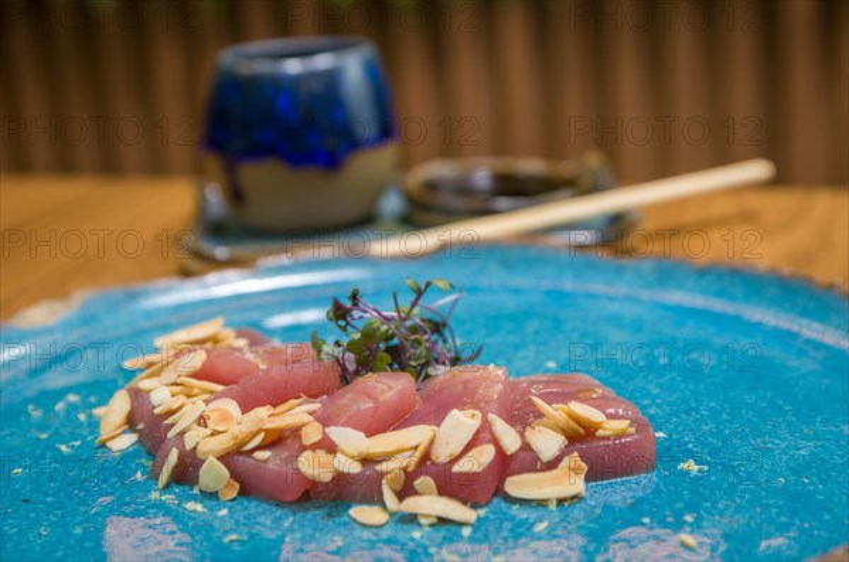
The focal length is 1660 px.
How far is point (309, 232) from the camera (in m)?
0.583
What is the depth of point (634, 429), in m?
0.381
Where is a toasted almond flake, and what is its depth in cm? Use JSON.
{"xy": [545, 484], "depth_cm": 37.0}
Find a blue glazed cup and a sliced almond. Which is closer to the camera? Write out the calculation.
Blue glazed cup: pixel (300, 132), depth ≈ 56.4 cm
Sliced almond: pixel (439, 508), depth ≈ 36.2 cm
Compare the depths: 36.2 < 56.4
Answer: sliced almond
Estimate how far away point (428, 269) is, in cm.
50.3
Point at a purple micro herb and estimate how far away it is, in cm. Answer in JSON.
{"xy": [395, 334], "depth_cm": 41.4}
